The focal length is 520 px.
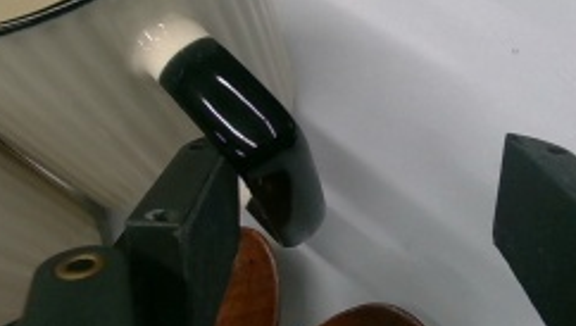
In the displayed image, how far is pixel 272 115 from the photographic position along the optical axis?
3.57 inches

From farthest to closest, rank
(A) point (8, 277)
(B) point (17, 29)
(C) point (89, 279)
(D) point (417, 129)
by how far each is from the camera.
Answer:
1. (D) point (417, 129)
2. (A) point (8, 277)
3. (B) point (17, 29)
4. (C) point (89, 279)

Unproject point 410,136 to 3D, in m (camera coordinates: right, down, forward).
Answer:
(0.041, -0.009, 0.172)

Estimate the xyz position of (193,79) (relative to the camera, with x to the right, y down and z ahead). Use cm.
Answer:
(-1.7, -1.5, 9.3)

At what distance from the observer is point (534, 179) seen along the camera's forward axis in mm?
83

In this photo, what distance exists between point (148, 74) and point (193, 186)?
36mm

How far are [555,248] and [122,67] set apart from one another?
0.274ft

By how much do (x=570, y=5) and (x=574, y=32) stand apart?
0.041 ft

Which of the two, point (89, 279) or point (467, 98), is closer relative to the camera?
point (89, 279)

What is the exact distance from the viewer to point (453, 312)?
0.146m

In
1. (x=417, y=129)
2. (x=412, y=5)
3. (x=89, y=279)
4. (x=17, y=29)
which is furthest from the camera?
(x=412, y=5)

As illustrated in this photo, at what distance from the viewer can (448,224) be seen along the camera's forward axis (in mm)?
157

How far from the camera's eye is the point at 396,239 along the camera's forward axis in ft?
0.519

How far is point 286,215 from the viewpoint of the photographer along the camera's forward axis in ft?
0.299

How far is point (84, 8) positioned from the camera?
89mm

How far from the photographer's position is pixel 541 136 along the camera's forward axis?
6.40 inches

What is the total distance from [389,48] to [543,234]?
12.1 cm

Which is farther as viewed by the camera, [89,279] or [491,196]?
[491,196]

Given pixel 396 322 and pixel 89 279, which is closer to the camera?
pixel 89 279

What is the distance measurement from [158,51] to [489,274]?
110 mm

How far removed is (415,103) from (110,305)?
0.138 metres

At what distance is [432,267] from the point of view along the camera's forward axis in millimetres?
152

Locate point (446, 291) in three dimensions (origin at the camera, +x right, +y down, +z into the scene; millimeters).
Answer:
(46, 37, 149)
